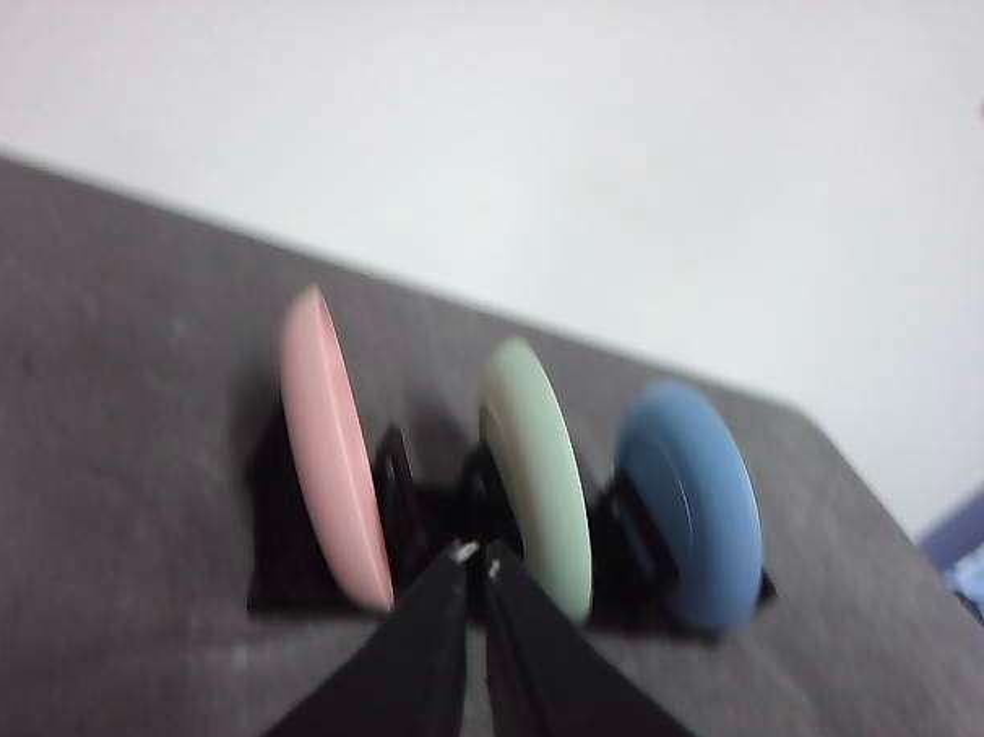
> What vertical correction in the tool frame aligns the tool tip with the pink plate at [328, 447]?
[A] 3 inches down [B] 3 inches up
[A]
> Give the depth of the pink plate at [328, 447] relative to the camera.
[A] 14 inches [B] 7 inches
[A]
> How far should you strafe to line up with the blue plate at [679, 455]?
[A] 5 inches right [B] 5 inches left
[A]
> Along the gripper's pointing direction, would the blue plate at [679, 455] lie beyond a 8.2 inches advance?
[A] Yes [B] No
[A]
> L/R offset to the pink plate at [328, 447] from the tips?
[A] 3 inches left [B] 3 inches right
[A]
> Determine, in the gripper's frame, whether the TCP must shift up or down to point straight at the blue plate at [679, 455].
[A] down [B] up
[A]
